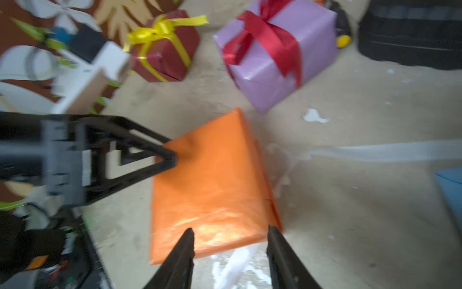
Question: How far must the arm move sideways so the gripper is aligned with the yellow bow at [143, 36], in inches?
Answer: 8.1 inches left to line up with the yellow bow at [143, 36].

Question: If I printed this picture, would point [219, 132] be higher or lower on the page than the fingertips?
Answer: In the picture, point [219, 132] appears higher than the fingertips.

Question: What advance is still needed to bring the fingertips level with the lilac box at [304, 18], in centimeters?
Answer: 19.2 centimeters more.

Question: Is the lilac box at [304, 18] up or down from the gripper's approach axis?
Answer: In the end effector's frame, pointing straight at the lilac box at [304, 18] requires the gripper to move up.

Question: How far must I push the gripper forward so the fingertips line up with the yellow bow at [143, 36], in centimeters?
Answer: That'd be 37.8 centimeters.

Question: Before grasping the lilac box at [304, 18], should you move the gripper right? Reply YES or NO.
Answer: YES

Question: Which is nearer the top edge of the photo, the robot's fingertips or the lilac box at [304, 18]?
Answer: The lilac box at [304, 18] is nearer the top of the photo than the robot's fingertips.

